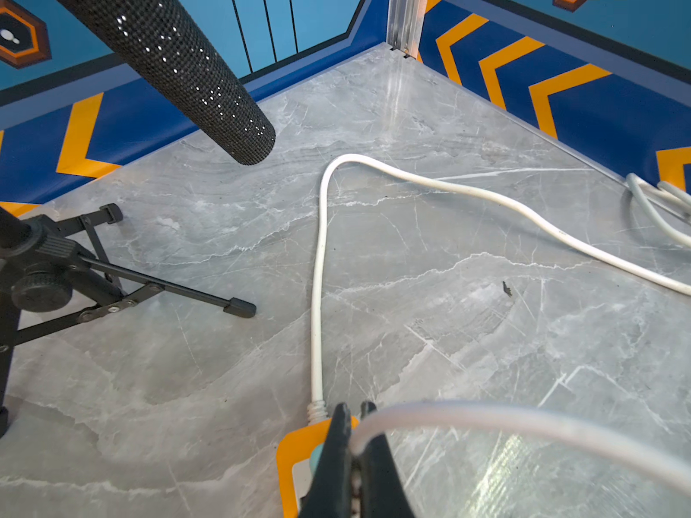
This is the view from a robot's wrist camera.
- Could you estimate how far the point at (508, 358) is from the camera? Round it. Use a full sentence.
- The point at (508, 358) appears at a camera distance of 21 cm.
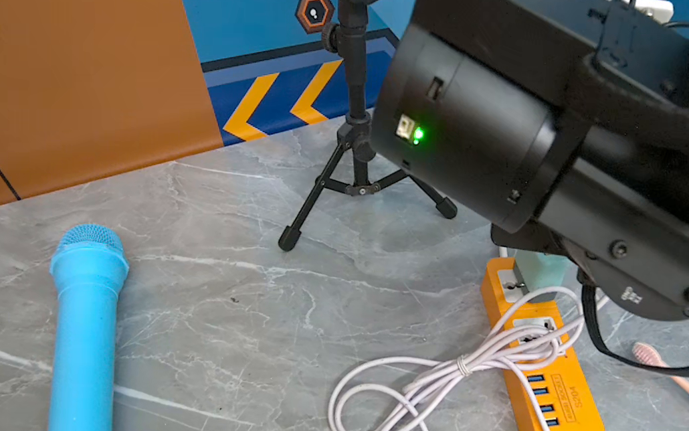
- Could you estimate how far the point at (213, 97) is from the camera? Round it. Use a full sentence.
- The point at (213, 97) appears at a camera distance of 57 cm.
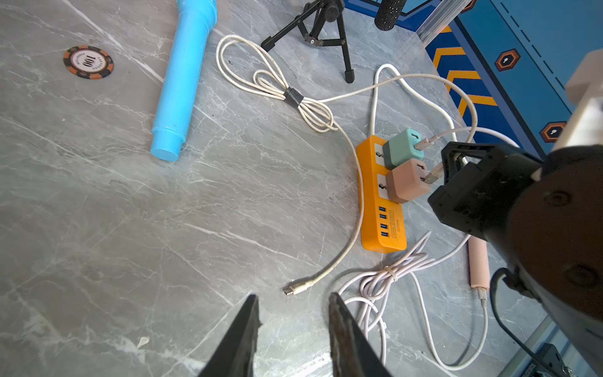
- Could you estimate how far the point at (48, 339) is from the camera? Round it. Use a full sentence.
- The point at (48, 339) appears at a camera distance of 15 cm.
